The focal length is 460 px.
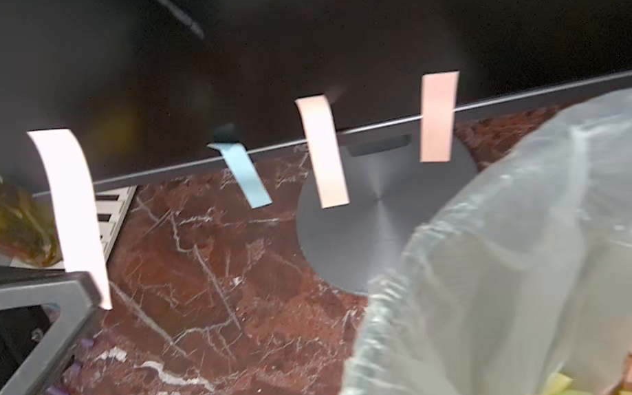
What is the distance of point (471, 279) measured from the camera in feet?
0.612

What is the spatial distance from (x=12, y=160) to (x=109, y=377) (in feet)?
0.953

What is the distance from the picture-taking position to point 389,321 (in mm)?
169

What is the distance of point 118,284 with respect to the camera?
24.67 inches

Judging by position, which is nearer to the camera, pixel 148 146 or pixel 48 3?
pixel 48 3

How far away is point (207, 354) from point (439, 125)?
357 mm

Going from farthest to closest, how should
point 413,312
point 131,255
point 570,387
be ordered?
point 131,255, point 570,387, point 413,312

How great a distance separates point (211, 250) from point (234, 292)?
0.230 feet

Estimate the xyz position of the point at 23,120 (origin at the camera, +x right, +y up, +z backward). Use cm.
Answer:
(-22.7, 5.5, -34.5)

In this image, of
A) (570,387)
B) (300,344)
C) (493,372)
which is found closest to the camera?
(493,372)

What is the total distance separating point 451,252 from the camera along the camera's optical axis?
0.178 meters

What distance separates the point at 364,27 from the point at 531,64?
0.322 feet

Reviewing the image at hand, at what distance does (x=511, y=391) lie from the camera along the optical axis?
22.1 cm

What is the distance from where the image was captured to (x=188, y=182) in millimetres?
658

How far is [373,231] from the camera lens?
48.7 centimetres

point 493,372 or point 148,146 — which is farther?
point 148,146

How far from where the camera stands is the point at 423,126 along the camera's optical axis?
1.040 ft

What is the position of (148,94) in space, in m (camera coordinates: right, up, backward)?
(-0.116, 0.066, -0.312)

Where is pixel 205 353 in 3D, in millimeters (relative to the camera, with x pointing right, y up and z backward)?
(-126, -165, -517)

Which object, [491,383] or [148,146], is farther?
[148,146]

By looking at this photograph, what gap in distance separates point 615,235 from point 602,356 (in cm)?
9.7

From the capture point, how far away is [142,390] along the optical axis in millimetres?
530

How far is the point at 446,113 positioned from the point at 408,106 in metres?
0.025
